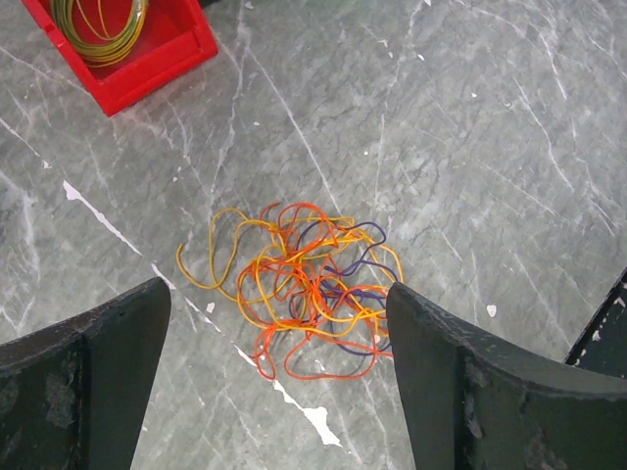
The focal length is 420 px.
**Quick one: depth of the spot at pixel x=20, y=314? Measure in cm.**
33.4 cm

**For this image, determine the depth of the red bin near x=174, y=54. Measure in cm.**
37.3 cm

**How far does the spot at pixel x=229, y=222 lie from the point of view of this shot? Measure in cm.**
37.4 cm

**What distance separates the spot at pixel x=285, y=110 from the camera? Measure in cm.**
41.1 cm

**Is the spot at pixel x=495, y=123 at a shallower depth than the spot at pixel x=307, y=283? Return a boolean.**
false

